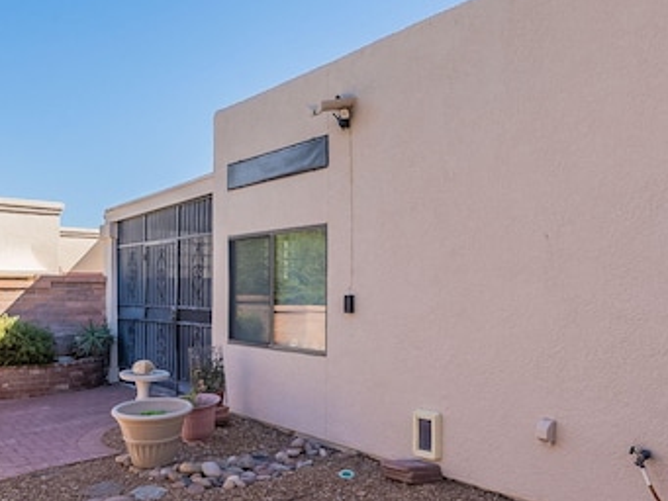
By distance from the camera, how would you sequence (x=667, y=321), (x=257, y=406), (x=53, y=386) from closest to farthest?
(x=667, y=321)
(x=257, y=406)
(x=53, y=386)

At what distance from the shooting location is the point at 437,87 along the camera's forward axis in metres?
4.97

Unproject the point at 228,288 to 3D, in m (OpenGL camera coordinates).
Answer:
(-1.34, -0.51, -7.42)

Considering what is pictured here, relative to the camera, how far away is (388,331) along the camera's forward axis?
5.27 metres

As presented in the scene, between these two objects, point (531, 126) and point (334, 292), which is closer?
point (531, 126)

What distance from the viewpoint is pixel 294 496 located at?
446 centimetres

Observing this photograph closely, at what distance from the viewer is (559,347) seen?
395 cm

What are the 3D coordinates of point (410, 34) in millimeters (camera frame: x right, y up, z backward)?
(698, 1924, -5266)

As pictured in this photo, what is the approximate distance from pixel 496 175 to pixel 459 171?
1.22 feet

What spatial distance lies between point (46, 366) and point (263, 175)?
563cm

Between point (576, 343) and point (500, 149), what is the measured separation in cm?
158

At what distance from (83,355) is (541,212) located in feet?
29.4

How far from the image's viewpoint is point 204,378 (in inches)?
282

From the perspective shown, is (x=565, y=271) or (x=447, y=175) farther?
(x=447, y=175)

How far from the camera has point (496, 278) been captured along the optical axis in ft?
14.4

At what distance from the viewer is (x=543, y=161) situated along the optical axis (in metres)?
4.12

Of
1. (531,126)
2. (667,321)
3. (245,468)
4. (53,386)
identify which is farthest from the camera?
(53,386)

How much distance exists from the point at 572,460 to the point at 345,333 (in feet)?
8.30

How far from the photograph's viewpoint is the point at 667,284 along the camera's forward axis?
134 inches

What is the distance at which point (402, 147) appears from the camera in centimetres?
524

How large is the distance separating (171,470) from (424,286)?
282 centimetres

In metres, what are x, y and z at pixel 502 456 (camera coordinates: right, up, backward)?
(1.32, -1.61, -4.29)

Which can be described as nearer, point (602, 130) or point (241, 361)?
point (602, 130)
